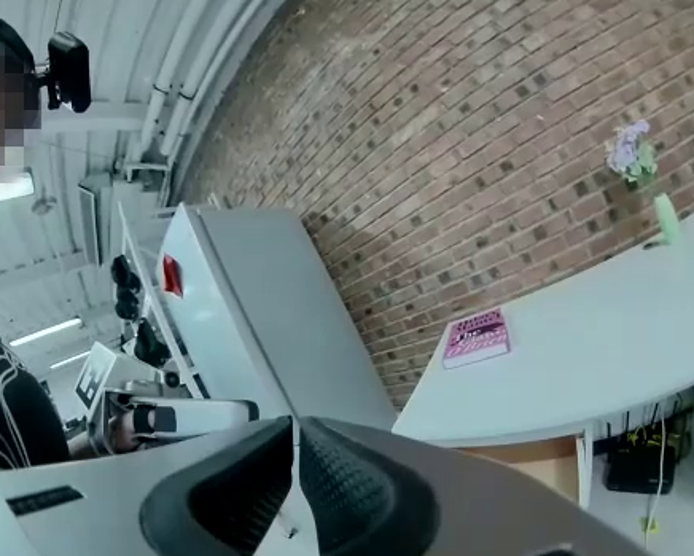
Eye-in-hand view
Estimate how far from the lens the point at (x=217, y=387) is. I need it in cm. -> The camera is 82.6 centimetres from the point at (x=217, y=387).
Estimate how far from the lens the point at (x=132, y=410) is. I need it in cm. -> The camera is 12.8 centimetres from the point at (x=132, y=410).
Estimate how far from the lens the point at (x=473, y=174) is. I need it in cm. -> The camera is 83.2 centimetres from the point at (x=473, y=174).
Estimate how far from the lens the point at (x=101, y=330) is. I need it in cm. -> The camera is 293.2 centimetres from the point at (x=101, y=330).
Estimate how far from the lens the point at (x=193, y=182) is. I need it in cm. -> The camera is 169.8 centimetres from the point at (x=193, y=182).
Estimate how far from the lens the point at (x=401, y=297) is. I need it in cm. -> The camera is 107.1 centimetres from the point at (x=401, y=297).
